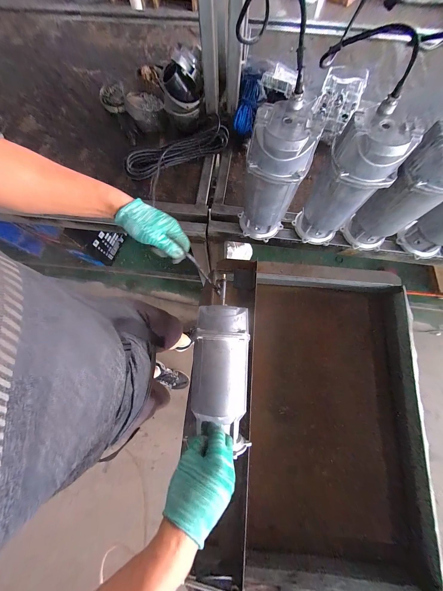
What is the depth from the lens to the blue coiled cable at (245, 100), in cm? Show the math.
Edge pixels: (253, 72), (240, 136)
Actual span parallel to the image plane ≈ 21.9 cm
Span in pixels = sqrt((253 - 240)^2 + (136 - 72)^2) = 65 px
Focal length ≈ 200 px
Depth = focal length * actual span / span in pixels = 200 * 21.9 / 65 = 67.4 cm
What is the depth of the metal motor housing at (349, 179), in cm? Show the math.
Edge pixels: (398, 99), (299, 237)
Actual span parallel to the image plane ≈ 41.1 cm
Span in pixels = sqrt((398 - 299)^2 + (237 - 99)^2) = 170 px
Depth = focal length * actual span / span in pixels = 200 * 41.1 / 170 = 48.4 cm
